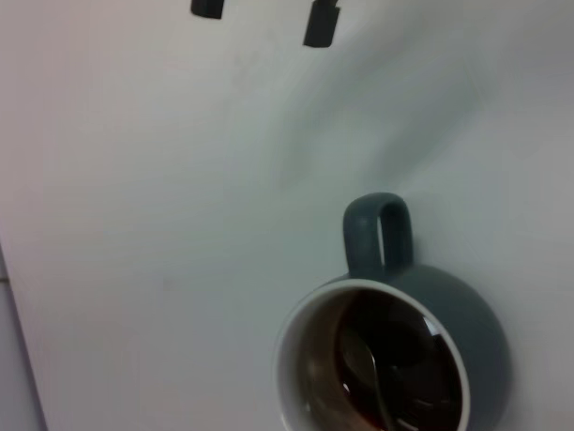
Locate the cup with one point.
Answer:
(471, 319)

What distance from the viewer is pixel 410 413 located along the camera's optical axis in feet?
0.938

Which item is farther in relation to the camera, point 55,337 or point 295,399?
point 55,337

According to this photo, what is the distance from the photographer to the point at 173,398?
0.363m

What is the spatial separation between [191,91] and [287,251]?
0.124 metres

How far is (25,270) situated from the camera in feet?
1.411

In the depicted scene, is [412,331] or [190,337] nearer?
[412,331]

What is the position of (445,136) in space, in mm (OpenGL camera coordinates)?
(81, 40, -295)

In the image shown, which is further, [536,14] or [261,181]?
[261,181]

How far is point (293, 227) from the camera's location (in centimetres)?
33.1

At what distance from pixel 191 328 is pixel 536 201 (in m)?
0.212

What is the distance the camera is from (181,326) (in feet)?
1.192

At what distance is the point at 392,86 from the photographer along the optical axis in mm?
309

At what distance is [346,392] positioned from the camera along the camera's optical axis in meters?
0.294

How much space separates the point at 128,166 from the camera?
1.283 ft

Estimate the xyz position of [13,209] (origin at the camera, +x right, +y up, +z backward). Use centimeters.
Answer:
(-21.0, 0.4, -44.0)

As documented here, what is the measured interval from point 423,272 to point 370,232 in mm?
36

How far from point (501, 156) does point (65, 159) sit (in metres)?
0.300
